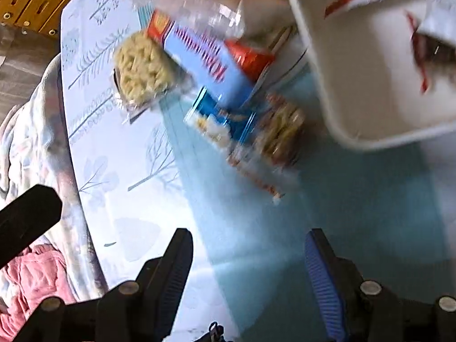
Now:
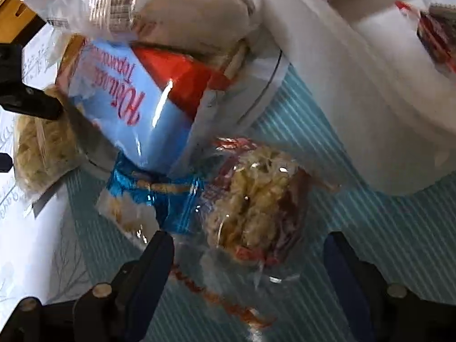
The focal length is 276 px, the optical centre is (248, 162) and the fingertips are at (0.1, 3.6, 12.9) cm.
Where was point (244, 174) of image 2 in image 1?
[277, 119]
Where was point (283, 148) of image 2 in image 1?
[302, 103]
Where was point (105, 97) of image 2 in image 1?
[197, 60]
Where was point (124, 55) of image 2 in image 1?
[212, 39]
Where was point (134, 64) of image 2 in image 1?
[219, 47]
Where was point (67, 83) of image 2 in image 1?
[162, 39]
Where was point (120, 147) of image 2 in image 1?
[206, 88]
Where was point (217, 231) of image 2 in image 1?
[261, 146]
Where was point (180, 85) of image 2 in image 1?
[249, 66]
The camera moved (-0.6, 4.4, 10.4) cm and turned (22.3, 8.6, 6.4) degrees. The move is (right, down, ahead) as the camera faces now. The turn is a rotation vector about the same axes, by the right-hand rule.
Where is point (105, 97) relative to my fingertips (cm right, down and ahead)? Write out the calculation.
Same point in image 1: (197, 60)
Lens distortion: large, but it mostly cancels out here
Without the rotation = (197, 60) rotated by (-22.3, -8.6, -6.4) degrees = (152, 178)
Disparity in y = 178 - 97 = 81 px
Pixels from centre = 178 - 162 = 16 px
Depth = (focal length * move down - pixels from centre * move ahead) / disparity = (276 * 4.4 - 16 * 10.4) / 81 = (1214.4 - 166.4) / 81 = 1048 / 81 = 12.9 cm
Right of the camera: about -7.6 cm
Down from the camera: about -3.4 cm
From the fingertips = (right, down, depth) - fingertips = (-7.6, -3.4, 12.9) - (0.1, 3.6, 12.9) = (-7.7, -7.0, 0.0) cm
If I closed now, would that point be between the fingertips? no
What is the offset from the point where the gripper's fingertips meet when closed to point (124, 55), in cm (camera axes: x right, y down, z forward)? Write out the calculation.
Same point in image 1: (212, 39)
Lens distortion: large, but it mostly cancels out here
Without the rotation = (212, 39) rotated by (-22.3, -8.6, -6.4) degrees = (166, 158)
Disparity in y = 158 - 55 = 103 px
Pixels from centre = 158 - 162 = -4 px
Depth = (focal length * move down - pixels from centre * move ahead) / disparity = (276 * 4.4 - (-4) * 10.4) / 103 = (1214.4 - (-41.6)) / 103 = 1256 / 103 = 12.2 cm
Right of the camera: about -6.4 cm
Down from the camera: about -5.4 cm
From the fingertips = (right, down, depth) - fingertips = (-6.4, -5.4, 12.2) - (0.1, 3.6, 12.9) = (-6.5, -9.0, -0.7) cm
If I closed now, would that point be between the fingertips? no
